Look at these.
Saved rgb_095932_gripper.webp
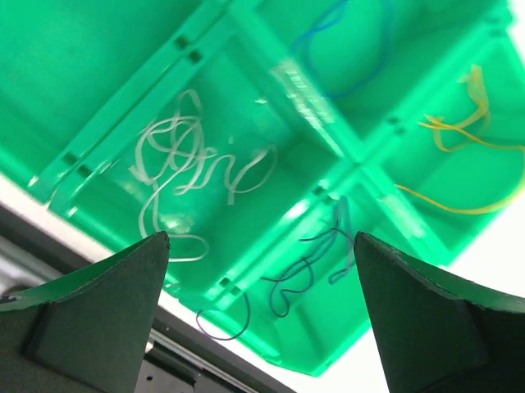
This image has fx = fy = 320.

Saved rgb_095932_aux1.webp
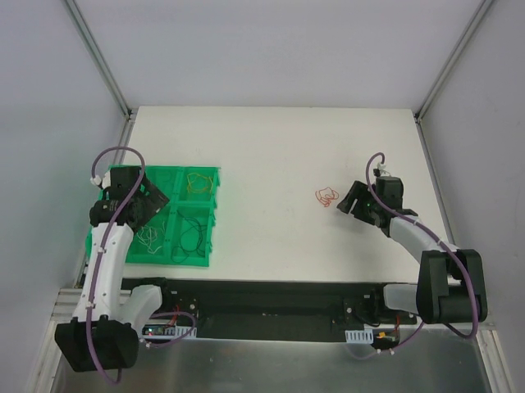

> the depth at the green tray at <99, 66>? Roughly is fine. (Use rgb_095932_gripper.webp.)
9 inches
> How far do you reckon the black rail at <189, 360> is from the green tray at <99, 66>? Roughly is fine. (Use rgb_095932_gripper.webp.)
11 inches
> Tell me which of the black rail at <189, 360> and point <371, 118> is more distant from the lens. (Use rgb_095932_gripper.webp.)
the black rail at <189, 360>
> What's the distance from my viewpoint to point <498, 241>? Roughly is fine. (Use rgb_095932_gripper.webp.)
14 inches
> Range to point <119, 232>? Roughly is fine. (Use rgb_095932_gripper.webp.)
9 inches
